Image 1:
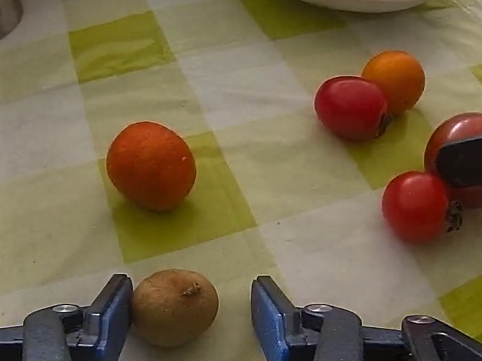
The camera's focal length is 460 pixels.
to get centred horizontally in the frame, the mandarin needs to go right.
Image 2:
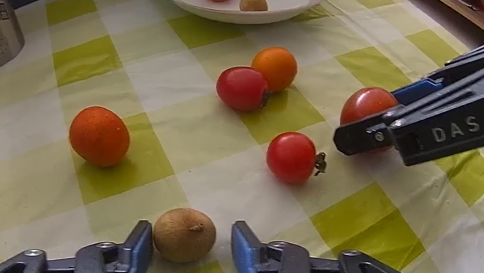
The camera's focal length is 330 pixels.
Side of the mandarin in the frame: left.
